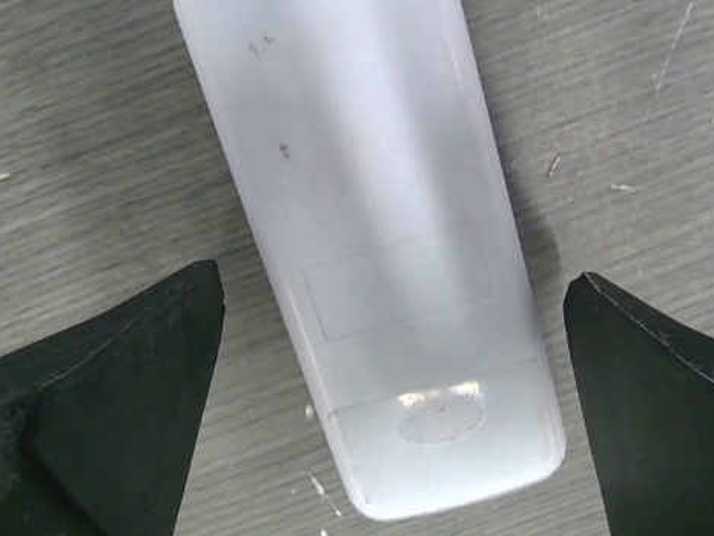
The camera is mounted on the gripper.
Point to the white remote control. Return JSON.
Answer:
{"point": [366, 194]}
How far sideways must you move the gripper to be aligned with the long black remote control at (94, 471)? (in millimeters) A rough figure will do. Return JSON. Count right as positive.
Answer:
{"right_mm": null}
